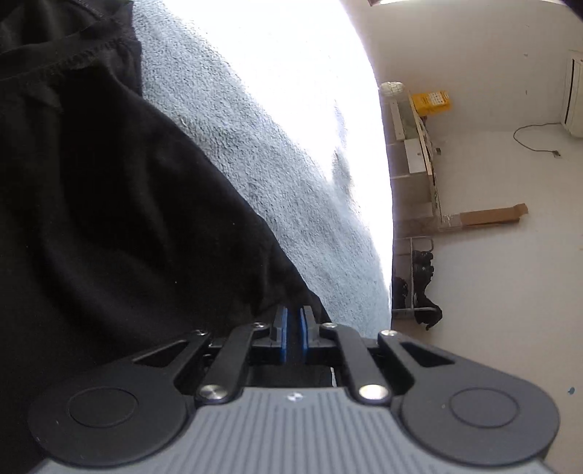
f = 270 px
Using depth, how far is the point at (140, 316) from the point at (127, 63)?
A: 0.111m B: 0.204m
A
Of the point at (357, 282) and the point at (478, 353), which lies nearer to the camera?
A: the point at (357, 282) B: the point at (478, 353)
A
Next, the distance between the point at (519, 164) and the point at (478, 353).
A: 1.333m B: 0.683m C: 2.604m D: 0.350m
A
